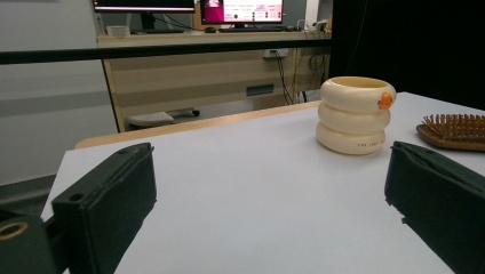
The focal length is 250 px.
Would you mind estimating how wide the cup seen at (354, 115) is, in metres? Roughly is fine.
0.10 metres
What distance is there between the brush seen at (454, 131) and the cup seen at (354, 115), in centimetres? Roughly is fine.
18 centimetres
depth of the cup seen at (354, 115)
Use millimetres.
338 millimetres
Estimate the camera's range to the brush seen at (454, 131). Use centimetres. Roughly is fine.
38 centimetres
